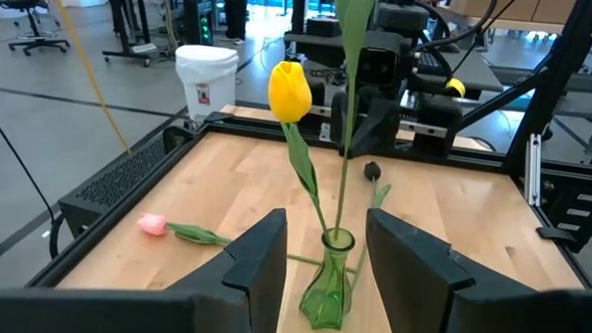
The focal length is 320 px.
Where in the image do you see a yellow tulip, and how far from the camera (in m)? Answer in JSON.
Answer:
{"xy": [290, 90], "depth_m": 0.228}

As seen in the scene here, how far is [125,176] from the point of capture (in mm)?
1120

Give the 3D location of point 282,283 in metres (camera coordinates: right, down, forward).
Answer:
(-0.004, 0.034, 0.094)

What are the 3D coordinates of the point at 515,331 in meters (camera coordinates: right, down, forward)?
(0.030, 0.023, 0.043)

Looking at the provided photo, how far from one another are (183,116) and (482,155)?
2757 mm

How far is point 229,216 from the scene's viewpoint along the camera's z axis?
1.826 feet

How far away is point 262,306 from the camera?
0.067 metres

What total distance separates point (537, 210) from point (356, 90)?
0.512 metres

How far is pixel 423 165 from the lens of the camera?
74.9 cm

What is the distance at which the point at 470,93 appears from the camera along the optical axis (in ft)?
3.653

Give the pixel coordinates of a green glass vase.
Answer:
[327, 288]

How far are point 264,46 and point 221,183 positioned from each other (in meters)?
4.684

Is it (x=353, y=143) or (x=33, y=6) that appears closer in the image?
(x=353, y=143)

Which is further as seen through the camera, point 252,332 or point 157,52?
point 157,52

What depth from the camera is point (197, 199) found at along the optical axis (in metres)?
0.591

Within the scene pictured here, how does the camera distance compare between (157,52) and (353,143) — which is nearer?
(353,143)

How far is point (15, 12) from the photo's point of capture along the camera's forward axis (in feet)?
17.259

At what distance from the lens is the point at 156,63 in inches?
172.30

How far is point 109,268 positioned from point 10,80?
437.3 cm
